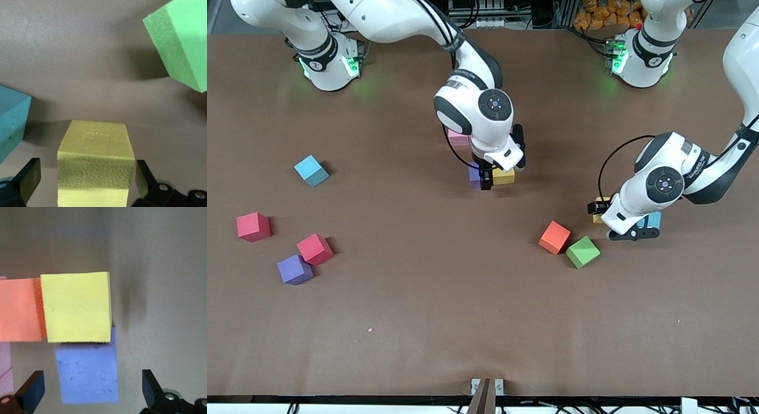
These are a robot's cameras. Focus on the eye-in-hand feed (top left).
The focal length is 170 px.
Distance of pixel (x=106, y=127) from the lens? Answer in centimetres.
17.2
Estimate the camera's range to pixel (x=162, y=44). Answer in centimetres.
13.7
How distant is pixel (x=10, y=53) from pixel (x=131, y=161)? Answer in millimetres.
150
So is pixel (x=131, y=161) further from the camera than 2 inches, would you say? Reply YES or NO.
YES.
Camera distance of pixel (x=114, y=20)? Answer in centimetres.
15.2
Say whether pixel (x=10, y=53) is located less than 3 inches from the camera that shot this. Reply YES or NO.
NO.
